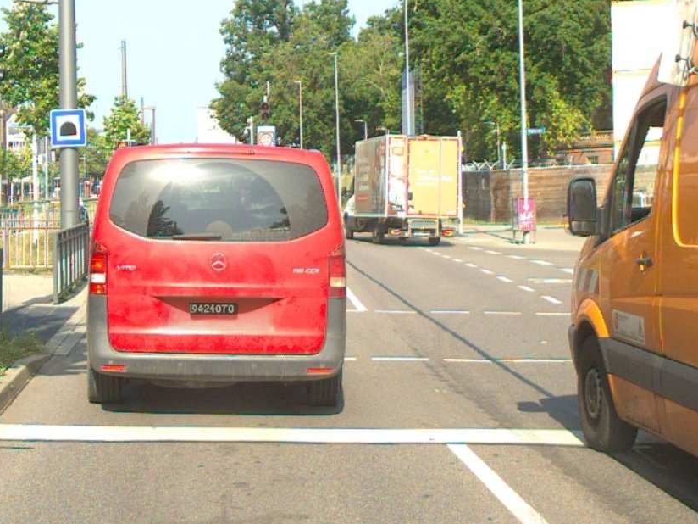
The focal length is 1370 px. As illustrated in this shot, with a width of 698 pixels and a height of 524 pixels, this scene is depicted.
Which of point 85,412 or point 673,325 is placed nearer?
point 673,325

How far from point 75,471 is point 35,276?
1657 cm

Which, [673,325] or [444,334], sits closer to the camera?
[673,325]

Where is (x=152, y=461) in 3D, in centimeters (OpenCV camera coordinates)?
(-115, 111, 802)

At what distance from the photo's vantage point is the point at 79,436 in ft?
28.6

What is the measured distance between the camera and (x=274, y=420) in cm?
952

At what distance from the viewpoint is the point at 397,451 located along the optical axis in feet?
27.8

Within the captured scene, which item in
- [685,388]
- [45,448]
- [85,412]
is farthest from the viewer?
[85,412]

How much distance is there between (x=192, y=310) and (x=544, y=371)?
14.3 feet

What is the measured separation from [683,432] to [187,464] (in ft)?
8.90

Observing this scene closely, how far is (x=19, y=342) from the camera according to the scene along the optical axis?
508 inches

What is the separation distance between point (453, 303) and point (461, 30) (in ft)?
174

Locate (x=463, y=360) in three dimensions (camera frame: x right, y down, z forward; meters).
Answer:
(1.07, 0.88, 13.15)

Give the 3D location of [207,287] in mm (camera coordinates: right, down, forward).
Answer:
(-942, 167, 9035)

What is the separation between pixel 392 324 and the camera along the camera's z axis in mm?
16404

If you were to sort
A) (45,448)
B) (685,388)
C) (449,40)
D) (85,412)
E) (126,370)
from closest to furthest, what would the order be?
(685,388), (45,448), (126,370), (85,412), (449,40)

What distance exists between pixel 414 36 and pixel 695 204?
69.3 meters

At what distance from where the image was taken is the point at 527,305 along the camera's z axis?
764 inches

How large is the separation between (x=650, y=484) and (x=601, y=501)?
696mm

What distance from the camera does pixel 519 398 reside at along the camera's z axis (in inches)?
424

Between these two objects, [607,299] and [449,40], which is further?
[449,40]

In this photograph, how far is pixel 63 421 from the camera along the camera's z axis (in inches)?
362

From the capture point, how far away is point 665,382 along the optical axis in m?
7.58
